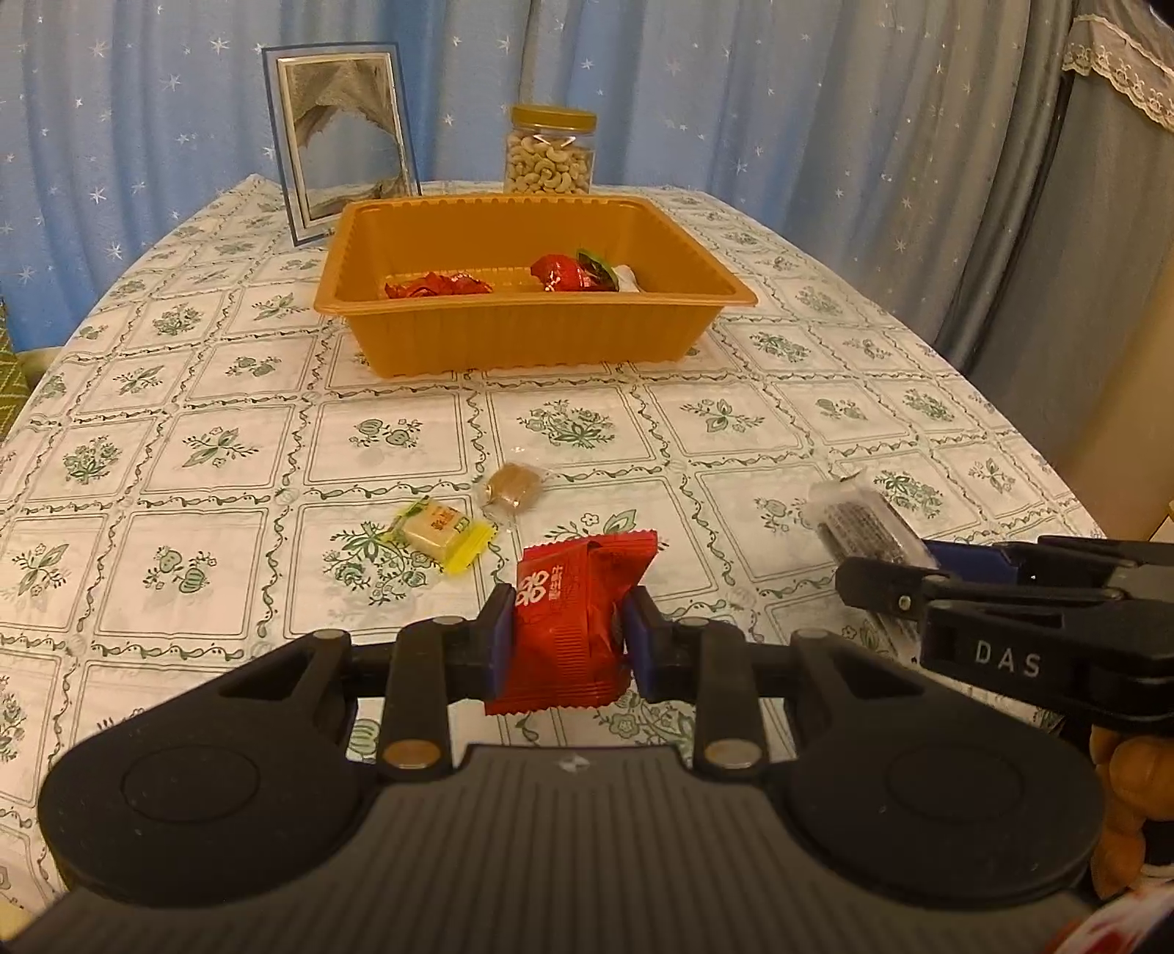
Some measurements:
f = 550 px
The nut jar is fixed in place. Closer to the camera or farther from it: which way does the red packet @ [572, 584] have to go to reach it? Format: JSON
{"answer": "farther"}
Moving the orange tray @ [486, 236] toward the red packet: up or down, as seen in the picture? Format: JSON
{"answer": "down"}
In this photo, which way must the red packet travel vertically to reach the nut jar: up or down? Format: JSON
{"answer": "up"}
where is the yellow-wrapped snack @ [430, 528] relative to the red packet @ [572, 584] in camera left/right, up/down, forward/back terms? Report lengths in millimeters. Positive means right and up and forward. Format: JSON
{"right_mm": -61, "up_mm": 5, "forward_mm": 83}
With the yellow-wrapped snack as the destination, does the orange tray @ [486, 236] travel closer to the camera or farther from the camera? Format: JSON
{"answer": "closer"}
